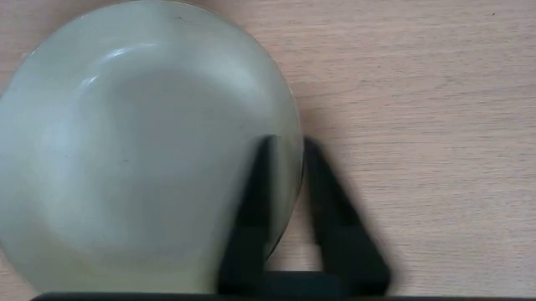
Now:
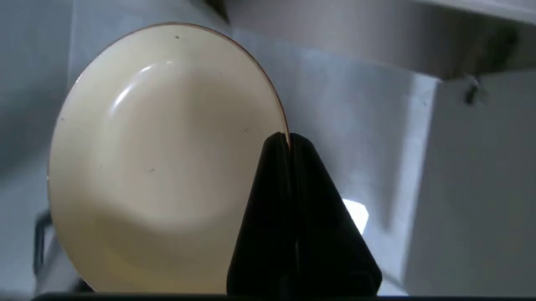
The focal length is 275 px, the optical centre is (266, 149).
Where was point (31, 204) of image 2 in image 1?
out of view
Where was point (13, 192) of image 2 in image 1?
out of view
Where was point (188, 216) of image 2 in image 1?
out of view
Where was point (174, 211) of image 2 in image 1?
out of view
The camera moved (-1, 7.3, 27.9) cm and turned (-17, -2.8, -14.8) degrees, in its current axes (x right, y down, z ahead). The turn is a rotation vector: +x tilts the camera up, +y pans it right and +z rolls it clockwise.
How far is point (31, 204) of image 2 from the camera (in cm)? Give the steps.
Same point in image 1: out of view, so can't triangulate
Depth ~ 69.8 cm
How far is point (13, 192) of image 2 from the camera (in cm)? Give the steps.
Same point in image 1: out of view, so can't triangulate
Depth ~ 64.3 cm
